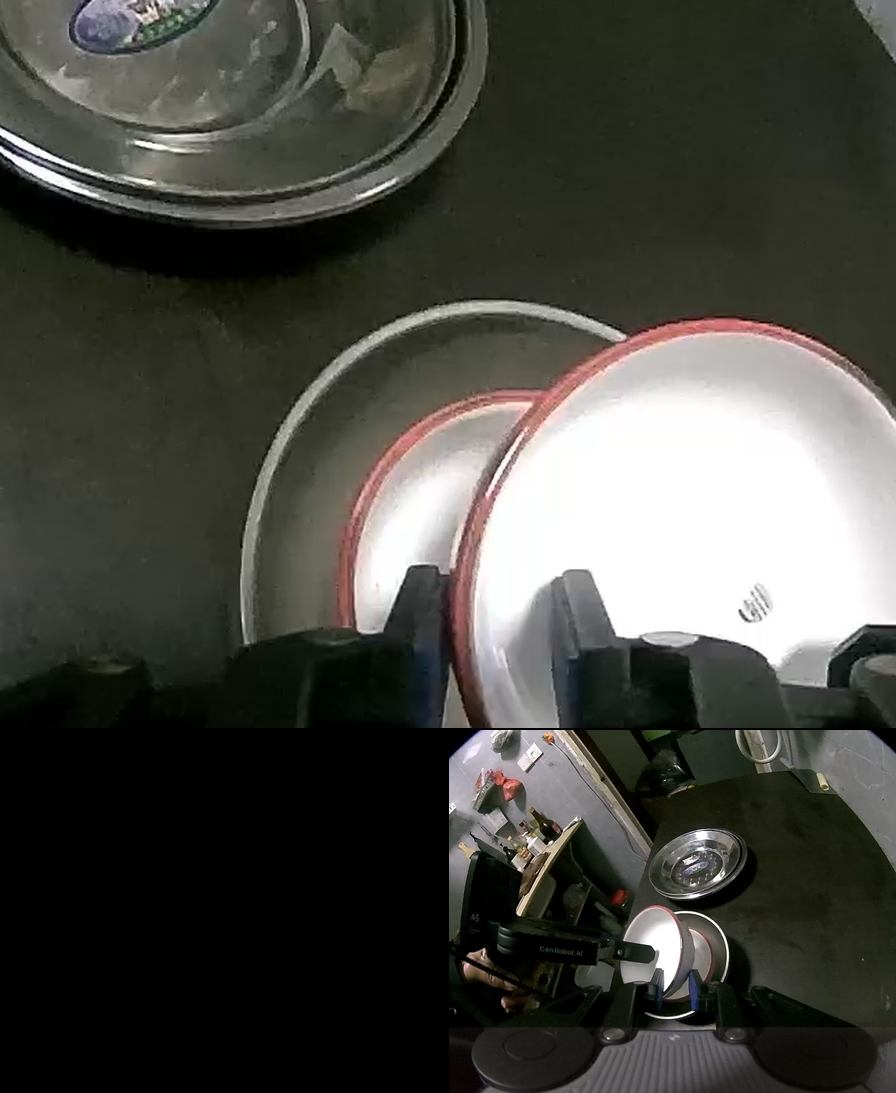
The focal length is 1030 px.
I'd like to know the distance between the surface at x=829, y=431 and the tilted red-rimmed bowl at x=703, y=572. Measure in inches. Digits only.
1.3
Quick one: depth of the tilted red-rimmed bowl at x=703, y=572? Measure in inches. Digits only.
6.6
Checking: how far is the surface at x=351, y=75 from my camera right now? Measure in inches. Digits only.
10.8
Given 10 inches, is the surface at x=537, y=677 nearer the camera than that? Write 1 for yes and 0 for no.
1
Check if the surface at x=838, y=269 is closer to camera than the surface at x=747, y=500. Write 1 for yes and 0 for no.
0
For this image, determine the depth of the surface at x=829, y=431. Measure in inches. Digits only.
6.8
